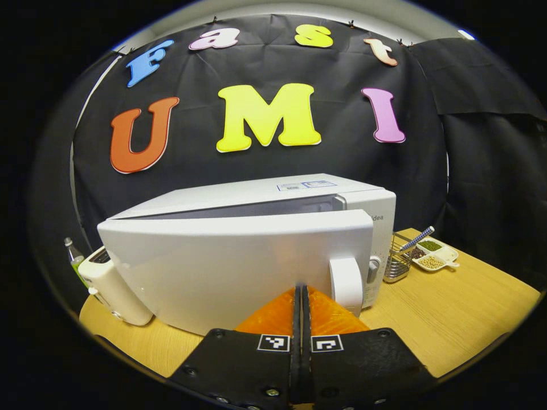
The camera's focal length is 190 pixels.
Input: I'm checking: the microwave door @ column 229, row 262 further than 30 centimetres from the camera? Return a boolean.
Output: false
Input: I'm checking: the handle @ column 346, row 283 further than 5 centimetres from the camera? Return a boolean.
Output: true
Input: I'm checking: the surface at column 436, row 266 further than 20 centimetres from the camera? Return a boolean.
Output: true
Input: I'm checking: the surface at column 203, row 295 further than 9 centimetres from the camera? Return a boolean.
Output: true
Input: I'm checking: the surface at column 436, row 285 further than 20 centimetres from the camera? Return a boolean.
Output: true
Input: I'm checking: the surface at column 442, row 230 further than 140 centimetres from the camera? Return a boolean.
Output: false
